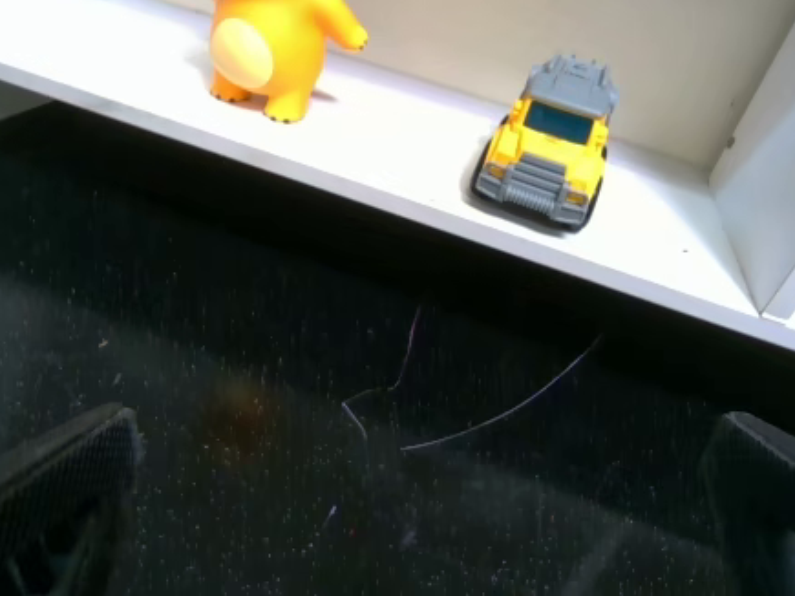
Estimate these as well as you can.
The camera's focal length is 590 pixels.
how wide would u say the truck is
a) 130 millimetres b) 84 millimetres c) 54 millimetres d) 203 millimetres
c
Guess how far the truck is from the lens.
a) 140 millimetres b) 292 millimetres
b
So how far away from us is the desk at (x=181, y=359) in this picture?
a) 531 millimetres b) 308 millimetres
b
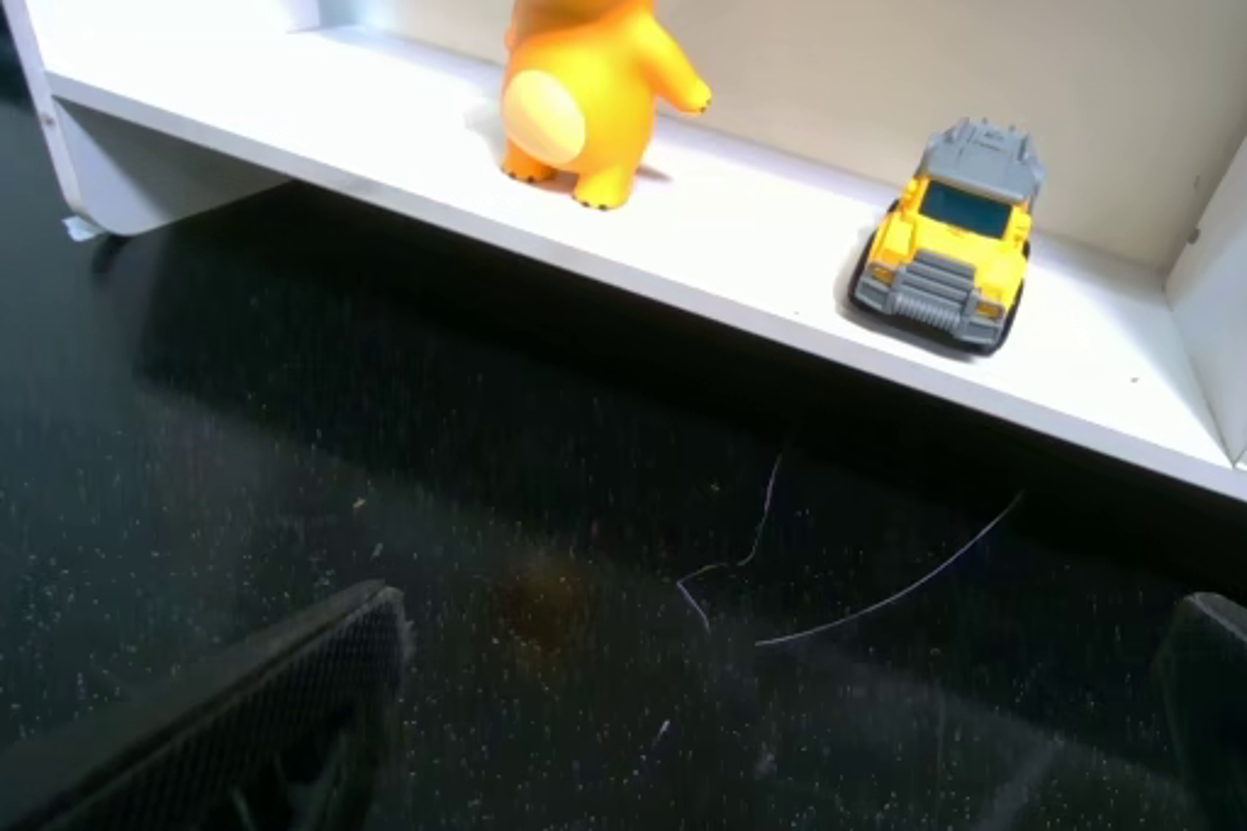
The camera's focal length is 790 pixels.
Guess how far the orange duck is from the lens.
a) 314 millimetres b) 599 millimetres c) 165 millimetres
a
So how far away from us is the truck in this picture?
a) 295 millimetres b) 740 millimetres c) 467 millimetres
a
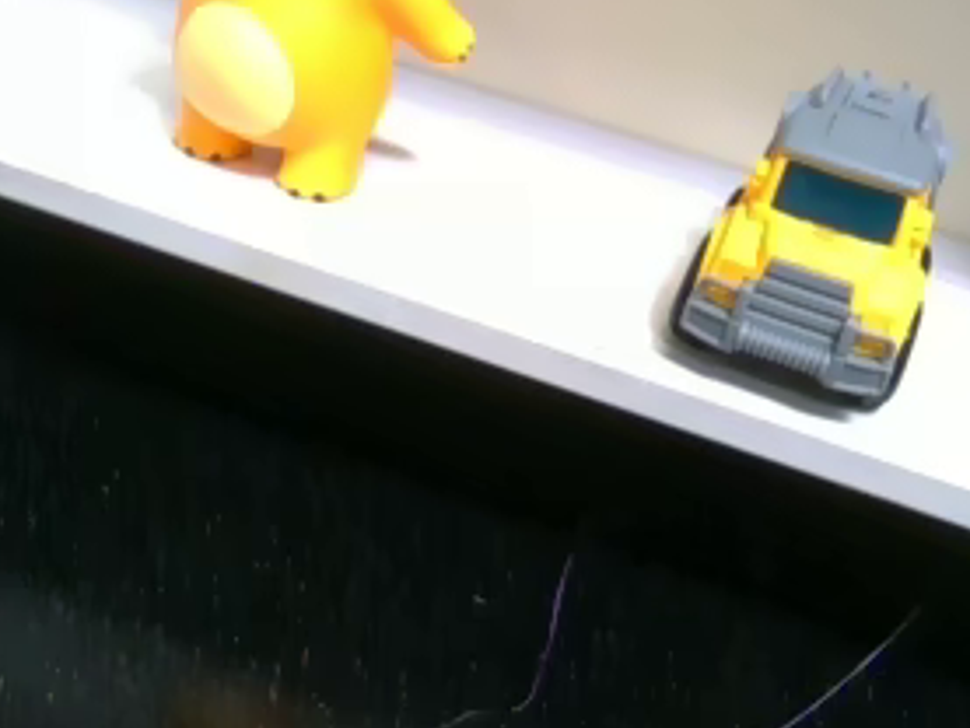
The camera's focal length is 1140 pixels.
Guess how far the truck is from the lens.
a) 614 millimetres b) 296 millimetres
b
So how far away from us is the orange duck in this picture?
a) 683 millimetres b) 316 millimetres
b
